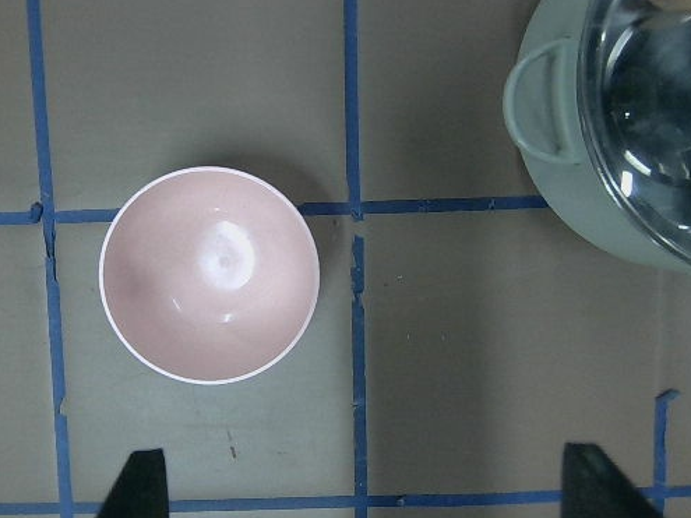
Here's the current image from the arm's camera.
The lateral shift required before the jaws line up with the pink bowl located at 208,271 is 9.1 centimeters left.
The lateral shift required before the jaws line up with the lid located at 666,38 is 23.3 centimeters right.
Along where the gripper points, the separation between its tips and the pink bowl located at 208,271 is 33.9 centimeters.
To line the gripper up with the lid located at 666,38 in its own frame, it must move 16.0 centimeters up.
Looking down the gripper's axis, the fingertips are behind the lid located at 666,38 by 30.0 centimeters.
